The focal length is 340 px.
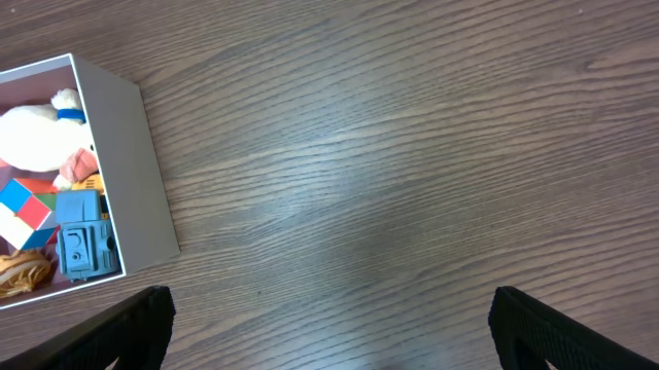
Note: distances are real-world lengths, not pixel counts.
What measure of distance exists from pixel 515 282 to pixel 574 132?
16.7 centimetres

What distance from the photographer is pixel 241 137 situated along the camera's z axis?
0.359m

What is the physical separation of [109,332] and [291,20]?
354 millimetres

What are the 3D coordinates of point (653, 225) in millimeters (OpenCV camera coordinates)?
(332, 43, 337)

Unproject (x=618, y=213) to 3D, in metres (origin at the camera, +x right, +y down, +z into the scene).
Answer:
(0.299, 0.030, 0.338)

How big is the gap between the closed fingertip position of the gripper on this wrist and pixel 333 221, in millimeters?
259

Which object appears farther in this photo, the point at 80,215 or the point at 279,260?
the point at 279,260

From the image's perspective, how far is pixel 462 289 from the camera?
0.346 m

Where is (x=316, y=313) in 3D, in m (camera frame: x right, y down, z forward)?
(-0.010, 0.138, 0.353)

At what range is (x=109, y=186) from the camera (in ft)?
0.900

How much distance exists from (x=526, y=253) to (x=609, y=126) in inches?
6.10

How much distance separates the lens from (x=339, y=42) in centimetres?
35.4

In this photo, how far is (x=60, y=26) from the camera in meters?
0.370

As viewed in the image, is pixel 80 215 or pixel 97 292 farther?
pixel 97 292

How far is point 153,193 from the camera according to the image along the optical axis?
1.105 ft

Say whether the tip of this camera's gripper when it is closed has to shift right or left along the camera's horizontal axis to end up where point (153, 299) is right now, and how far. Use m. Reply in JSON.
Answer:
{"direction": "left", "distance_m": 0.045}

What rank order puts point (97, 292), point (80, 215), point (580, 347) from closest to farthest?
point (580, 347) → point (80, 215) → point (97, 292)

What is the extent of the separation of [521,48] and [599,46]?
79 millimetres

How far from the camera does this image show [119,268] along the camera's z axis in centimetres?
31.0

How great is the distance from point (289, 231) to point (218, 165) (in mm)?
104

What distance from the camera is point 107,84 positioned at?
1.009 feet

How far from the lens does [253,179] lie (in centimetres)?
35.8

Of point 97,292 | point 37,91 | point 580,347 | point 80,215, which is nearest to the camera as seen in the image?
point 580,347

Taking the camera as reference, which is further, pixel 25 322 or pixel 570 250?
pixel 25 322

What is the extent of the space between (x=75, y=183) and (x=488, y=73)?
16.71 inches

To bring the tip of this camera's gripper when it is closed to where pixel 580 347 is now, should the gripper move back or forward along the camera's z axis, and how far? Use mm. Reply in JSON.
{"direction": "back", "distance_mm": 33}

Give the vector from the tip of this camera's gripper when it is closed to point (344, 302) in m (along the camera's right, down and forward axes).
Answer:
(0.019, 0.091, 0.257)
